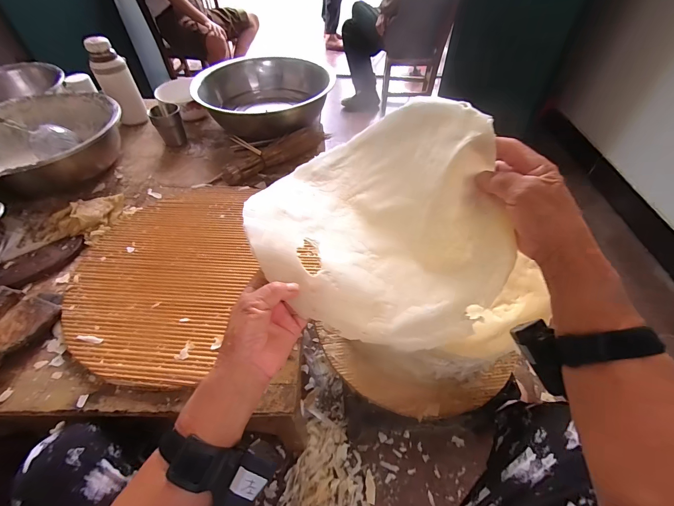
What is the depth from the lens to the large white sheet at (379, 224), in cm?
38.3
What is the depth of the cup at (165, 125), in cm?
82.2
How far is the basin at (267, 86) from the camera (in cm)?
87.7
